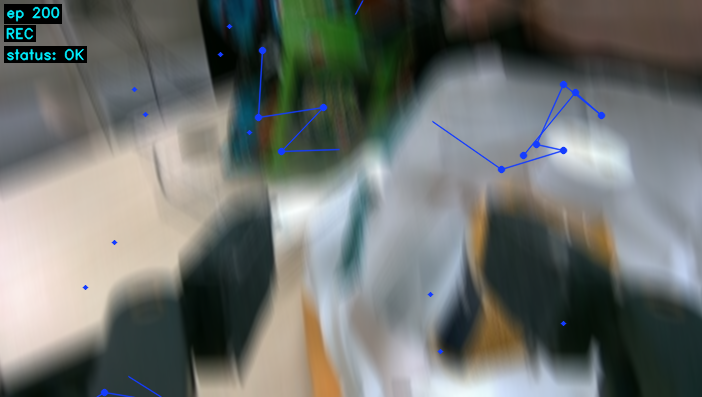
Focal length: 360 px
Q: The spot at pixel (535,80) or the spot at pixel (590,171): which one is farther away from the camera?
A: spot at pixel (535,80)
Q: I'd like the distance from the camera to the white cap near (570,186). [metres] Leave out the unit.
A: 0.127
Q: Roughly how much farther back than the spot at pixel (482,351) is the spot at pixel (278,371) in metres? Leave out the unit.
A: 0.046
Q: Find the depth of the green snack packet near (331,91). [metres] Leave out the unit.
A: 0.336
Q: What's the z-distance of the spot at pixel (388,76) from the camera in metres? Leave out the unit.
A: 0.336
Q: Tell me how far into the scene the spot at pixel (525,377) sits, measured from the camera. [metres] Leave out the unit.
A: 0.160
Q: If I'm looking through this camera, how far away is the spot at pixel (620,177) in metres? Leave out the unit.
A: 0.121
